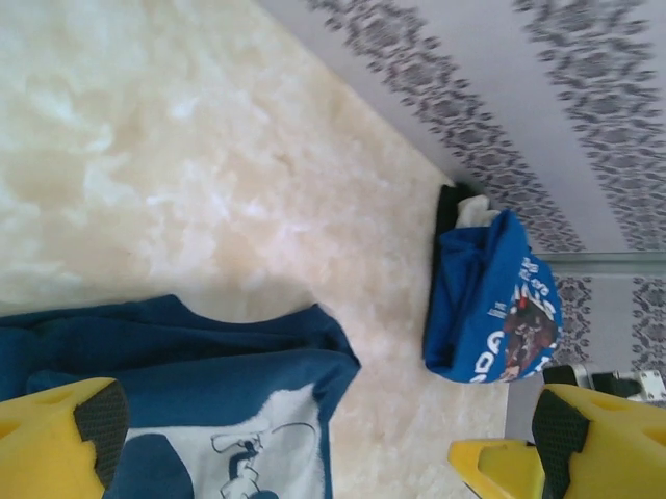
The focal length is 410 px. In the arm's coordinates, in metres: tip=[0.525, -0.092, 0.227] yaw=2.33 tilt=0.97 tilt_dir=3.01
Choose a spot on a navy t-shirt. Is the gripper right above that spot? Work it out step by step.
Navy t-shirt: at (198, 416)
Going straight down, the gripper lands at: (68, 337)
Error right in the picture ≈ 0.061 m
Error up in the picture ≈ -0.048 m
Picture right, in the arm's axes = (cos(yaw), sin(yaw)) = (cos(2.33), sin(2.33)) = (-0.688, 0.725)
Picture up, in the arm's axes = (-sin(yaw), cos(yaw)) = (-0.725, -0.688)
Move = error right × picture right + error up × picture up = 0.061 × (-0.688, 0.725) + (-0.048) × (-0.725, -0.688) = (-0.007, 0.077) m
Goal = tip + move = (0.525, -0.092) + (-0.007, 0.077) = (0.518, -0.015) m
Distance to move = √((-0.007)² + 0.077²) = 0.077 m
Lined up (within 0.02 m)? 0.077 ≥ 0.02, so no
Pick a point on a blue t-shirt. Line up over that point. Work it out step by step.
Blue t-shirt: at (489, 300)
Going straight down, the gripper lands at: (68, 337)
Error right in the picture ≈ 0.423 m
Error up in the picture ≈ 0.015 m
Picture right, in the arm's axes = (cos(yaw), sin(yaw)) = (cos(2.33), sin(2.33)) = (-0.688, 0.725)
Picture up, in the arm's axes = (-sin(yaw), cos(yaw)) = (-0.725, -0.688)
Move = error right × picture right + error up × picture up = 0.423 × (-0.688, 0.725) + 0.015 × (-0.725, -0.688) = (-0.302, 0.296) m
Goal = tip + move = (0.525, -0.092) + (-0.302, 0.296) = (0.223, 0.204) m
Distance to move = √((-0.302)² + 0.296²) = 0.423 m
Lined up before moving (within 0.02 m)? 0.423 ≥ 0.02, so no
